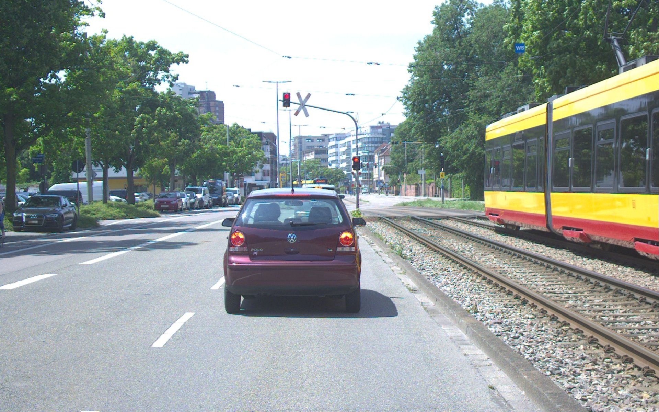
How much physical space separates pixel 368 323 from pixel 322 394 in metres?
4.31

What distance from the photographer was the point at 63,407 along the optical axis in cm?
810

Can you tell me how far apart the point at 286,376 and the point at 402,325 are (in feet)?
12.4

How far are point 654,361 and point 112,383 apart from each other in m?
4.38

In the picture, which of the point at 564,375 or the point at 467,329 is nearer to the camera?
the point at 564,375

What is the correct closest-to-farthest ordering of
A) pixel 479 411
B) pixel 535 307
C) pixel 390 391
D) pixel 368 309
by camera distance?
1. pixel 479 411
2. pixel 390 391
3. pixel 368 309
4. pixel 535 307

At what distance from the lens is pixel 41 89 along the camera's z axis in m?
48.9

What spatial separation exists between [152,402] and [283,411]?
98 centimetres

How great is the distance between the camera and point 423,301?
50.9ft

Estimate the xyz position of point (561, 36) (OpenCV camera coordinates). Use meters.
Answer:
(10.37, -7.28, 52.15)

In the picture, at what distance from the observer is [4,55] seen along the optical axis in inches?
1607

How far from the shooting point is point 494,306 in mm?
14578

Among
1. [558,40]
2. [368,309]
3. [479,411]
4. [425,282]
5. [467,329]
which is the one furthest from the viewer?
[558,40]

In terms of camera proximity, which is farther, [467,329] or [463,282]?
[463,282]

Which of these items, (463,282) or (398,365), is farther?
(463,282)

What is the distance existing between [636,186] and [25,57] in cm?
2845

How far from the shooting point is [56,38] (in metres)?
43.3

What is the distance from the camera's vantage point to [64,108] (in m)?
48.9

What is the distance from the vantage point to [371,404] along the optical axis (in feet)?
26.9

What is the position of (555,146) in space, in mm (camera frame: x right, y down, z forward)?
(5390, -1302, 27717)

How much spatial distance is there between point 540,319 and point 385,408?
18.3 feet

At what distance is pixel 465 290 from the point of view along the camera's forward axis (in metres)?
16.5

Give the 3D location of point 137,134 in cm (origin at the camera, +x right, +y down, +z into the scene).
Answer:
(-1160, -412, 7187)
